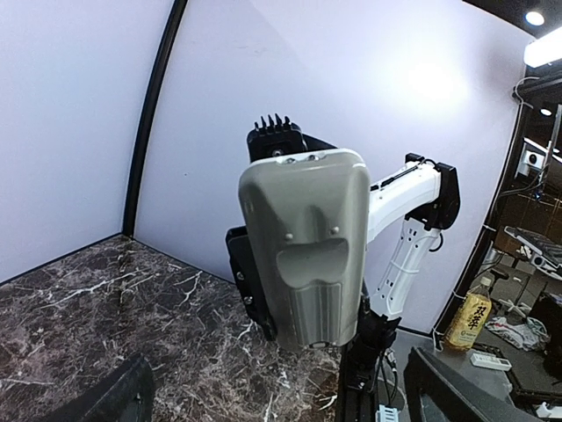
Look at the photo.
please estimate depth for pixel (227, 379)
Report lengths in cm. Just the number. 47.0
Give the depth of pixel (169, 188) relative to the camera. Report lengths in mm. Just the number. 885
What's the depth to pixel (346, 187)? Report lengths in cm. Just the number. 11.0
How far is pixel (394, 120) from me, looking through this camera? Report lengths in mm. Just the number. 681
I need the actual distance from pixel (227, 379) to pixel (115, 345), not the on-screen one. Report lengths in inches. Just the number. 8.3
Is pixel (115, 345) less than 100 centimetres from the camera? Yes
